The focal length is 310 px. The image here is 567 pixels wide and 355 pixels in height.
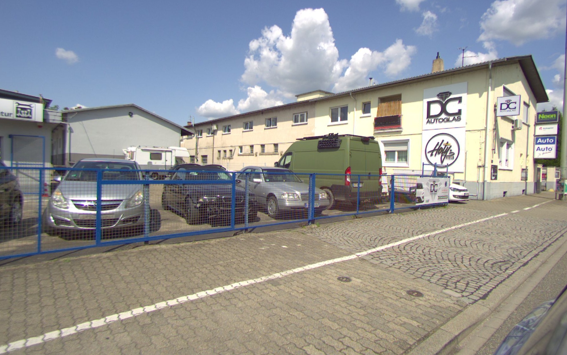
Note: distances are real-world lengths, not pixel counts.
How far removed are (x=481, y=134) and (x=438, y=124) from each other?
2434 millimetres

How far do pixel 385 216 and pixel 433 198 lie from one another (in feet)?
12.6

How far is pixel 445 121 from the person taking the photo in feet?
60.8

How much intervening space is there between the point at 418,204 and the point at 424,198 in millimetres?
526

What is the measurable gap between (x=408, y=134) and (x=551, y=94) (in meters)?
12.8

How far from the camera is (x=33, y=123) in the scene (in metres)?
11.2

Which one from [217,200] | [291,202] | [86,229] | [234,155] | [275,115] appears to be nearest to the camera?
[86,229]

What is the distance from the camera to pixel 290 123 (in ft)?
95.4

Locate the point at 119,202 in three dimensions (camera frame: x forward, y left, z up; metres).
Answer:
(5.45, 2.93, -0.43)

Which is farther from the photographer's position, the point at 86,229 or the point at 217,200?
the point at 217,200

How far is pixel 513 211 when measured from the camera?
486 inches

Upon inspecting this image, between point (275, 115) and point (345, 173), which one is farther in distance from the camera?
point (275, 115)

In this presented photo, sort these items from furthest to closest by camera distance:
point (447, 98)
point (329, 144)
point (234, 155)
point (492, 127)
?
point (234, 155)
point (447, 98)
point (492, 127)
point (329, 144)

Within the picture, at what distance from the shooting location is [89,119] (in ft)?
94.7

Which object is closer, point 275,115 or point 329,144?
point 329,144

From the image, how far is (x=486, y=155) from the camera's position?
17.0 m

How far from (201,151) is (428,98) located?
102 ft

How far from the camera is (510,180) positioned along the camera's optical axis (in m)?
19.2

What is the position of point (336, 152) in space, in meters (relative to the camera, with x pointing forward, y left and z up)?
(10.59, -1.83, 0.83)

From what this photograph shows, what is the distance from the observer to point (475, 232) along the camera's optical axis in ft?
24.5

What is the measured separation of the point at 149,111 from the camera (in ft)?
105

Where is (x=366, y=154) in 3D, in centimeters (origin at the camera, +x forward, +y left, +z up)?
(1072, -289, 76)

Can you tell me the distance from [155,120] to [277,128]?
13434mm
